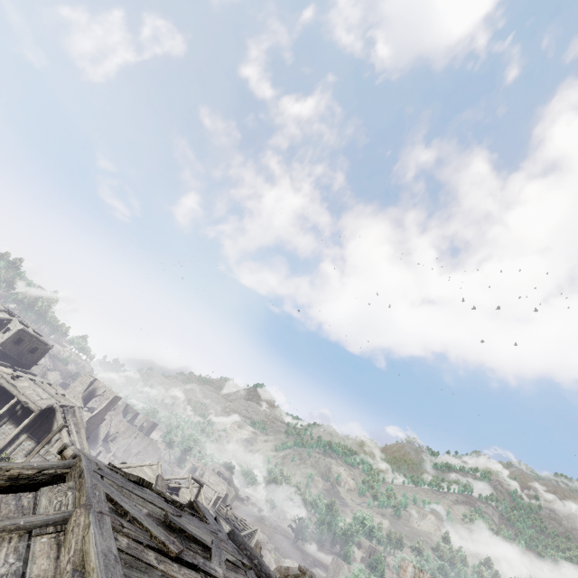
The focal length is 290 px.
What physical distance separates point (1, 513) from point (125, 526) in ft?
6.16

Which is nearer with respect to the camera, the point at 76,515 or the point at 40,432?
the point at 76,515

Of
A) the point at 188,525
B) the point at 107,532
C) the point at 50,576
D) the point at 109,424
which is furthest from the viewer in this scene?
the point at 109,424

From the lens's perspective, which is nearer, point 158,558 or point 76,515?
point 76,515

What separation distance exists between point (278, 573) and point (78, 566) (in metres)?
32.3

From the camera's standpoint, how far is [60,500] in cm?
514

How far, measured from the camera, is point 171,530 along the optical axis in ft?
20.7

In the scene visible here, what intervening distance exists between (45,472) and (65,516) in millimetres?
2367

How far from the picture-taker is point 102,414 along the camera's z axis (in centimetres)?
4944

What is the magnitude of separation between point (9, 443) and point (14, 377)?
617 centimetres

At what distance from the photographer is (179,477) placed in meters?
39.9

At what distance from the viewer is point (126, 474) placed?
24.8ft

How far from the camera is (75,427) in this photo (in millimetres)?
32375

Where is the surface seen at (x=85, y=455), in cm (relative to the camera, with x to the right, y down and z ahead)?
(-531, 434, 753)

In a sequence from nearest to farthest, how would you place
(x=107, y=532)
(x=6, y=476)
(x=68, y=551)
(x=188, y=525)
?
(x=68, y=551)
(x=107, y=532)
(x=6, y=476)
(x=188, y=525)

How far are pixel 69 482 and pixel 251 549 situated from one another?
7.19m

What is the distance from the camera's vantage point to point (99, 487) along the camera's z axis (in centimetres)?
575

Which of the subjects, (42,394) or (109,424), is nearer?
(42,394)

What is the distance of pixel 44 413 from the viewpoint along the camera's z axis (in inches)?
1154

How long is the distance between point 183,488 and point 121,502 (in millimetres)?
47116

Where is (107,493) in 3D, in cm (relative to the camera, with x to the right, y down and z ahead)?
(-358, 402, 568)

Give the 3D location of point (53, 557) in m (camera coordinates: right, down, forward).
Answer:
(-3.18, 3.63, 3.91)

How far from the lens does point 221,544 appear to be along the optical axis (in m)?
7.55
